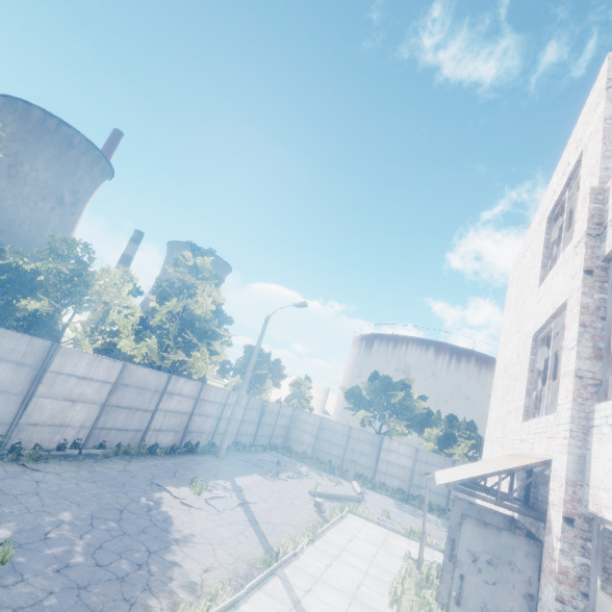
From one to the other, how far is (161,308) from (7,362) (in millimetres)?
8363

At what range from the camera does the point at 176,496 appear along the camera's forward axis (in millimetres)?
11508

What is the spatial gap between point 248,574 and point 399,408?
931 inches

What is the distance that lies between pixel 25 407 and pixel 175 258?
462 inches

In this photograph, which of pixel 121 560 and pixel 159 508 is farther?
pixel 159 508

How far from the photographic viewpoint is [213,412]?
20.7m

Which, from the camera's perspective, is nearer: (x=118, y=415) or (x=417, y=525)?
(x=118, y=415)

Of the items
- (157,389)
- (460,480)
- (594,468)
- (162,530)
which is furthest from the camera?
(157,389)

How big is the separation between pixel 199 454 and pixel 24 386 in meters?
10.0

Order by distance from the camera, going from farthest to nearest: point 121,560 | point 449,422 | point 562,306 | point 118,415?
point 449,422 → point 118,415 → point 121,560 → point 562,306

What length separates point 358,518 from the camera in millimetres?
15825

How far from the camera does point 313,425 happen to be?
102 ft

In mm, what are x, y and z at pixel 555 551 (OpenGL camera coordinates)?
(3157, -3111, -4146)

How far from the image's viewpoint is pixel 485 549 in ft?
17.5

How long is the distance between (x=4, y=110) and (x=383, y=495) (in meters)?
95.2

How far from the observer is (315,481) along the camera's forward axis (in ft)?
69.2

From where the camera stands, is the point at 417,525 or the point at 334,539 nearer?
the point at 334,539

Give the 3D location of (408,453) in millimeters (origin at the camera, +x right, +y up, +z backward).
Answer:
(8607, -12412, -27706)

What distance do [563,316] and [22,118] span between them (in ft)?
311

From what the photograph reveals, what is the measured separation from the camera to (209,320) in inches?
772

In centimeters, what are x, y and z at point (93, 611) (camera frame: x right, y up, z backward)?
(-363, -522, -561)

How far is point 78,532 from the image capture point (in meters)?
7.75

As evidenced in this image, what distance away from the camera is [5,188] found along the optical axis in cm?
6488
